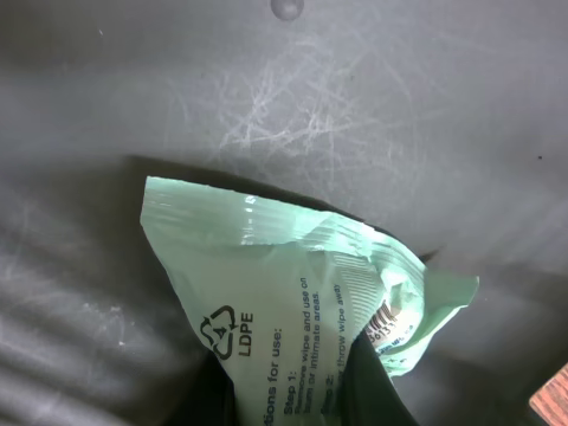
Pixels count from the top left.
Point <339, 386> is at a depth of 6.5 centimeters.
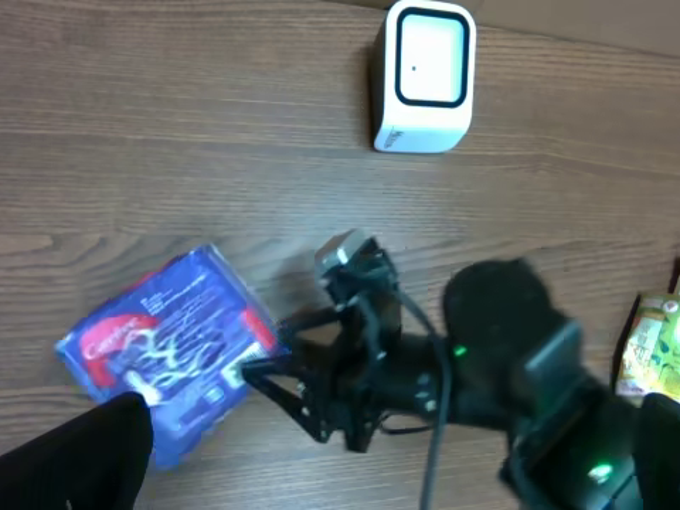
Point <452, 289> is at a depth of 24.5 centimeters.
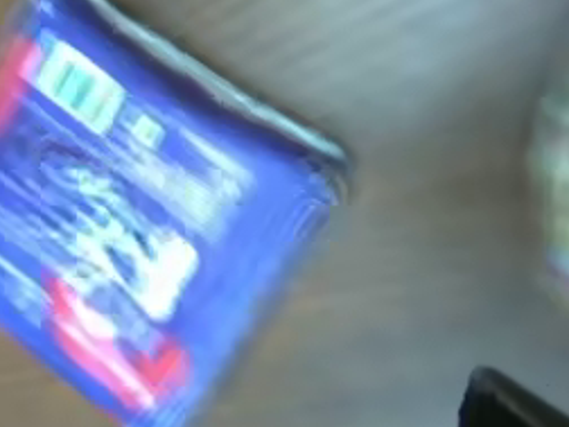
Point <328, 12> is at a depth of 27.5 centimeters.
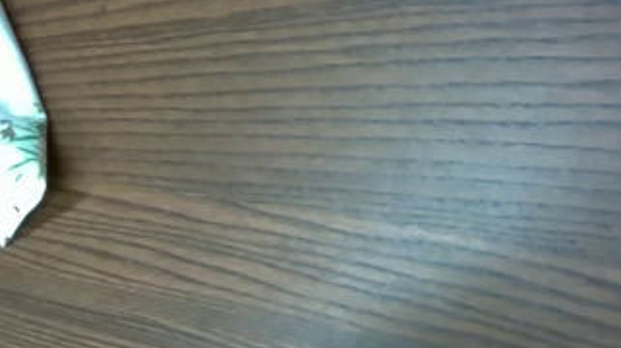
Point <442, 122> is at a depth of 31.3 centimeters.
